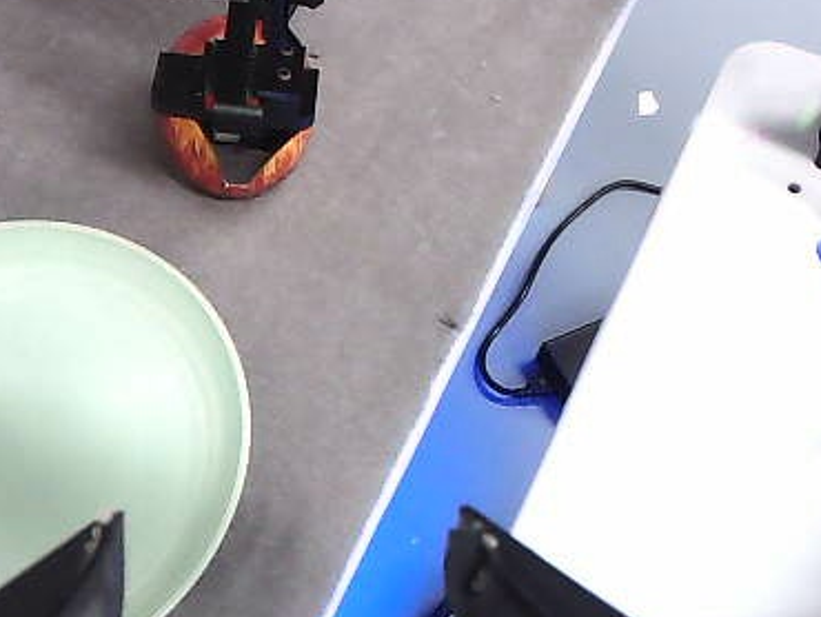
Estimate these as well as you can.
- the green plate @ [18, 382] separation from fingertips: 33.2 centimeters
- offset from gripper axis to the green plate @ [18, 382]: left 11.9 centimeters / down 10.0 centimeters
